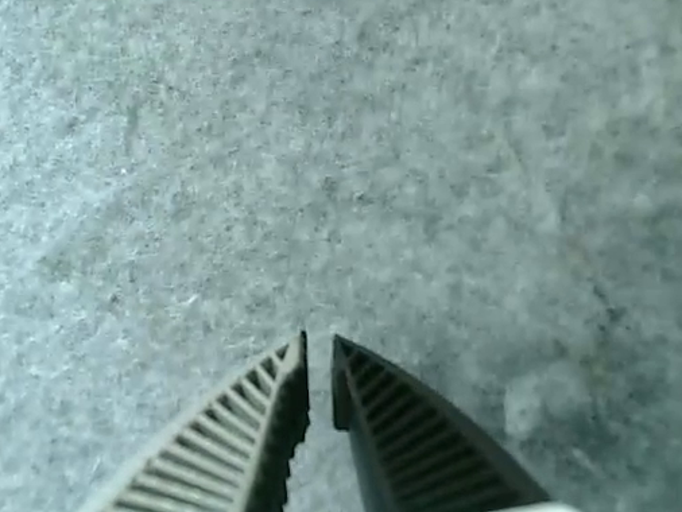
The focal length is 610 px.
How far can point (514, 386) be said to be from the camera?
14.3 centimetres

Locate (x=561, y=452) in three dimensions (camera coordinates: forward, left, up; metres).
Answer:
(0.137, -0.051, -0.045)

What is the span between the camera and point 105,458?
0.161 metres

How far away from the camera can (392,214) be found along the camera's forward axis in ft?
0.525

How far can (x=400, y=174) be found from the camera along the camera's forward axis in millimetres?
162

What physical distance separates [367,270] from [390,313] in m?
0.013

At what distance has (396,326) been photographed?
153mm

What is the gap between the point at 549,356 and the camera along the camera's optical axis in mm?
143

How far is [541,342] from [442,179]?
0.160 ft

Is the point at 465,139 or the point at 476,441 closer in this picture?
the point at 476,441

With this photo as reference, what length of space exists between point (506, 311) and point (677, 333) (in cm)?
3.9

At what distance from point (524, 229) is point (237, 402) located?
3.36 inches

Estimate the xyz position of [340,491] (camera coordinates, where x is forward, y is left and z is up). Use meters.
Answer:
(0.145, 0.000, -0.056)

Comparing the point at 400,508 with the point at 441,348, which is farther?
the point at 441,348

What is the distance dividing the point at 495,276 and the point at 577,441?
0.043 m

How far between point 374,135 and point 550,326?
0.069 metres

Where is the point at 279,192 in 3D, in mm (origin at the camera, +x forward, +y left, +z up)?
(168, 17, 18)

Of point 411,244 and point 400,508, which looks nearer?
point 400,508

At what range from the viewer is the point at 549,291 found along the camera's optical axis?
147 millimetres

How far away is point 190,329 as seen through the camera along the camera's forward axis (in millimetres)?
164

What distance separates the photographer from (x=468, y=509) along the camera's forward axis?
8.2cm
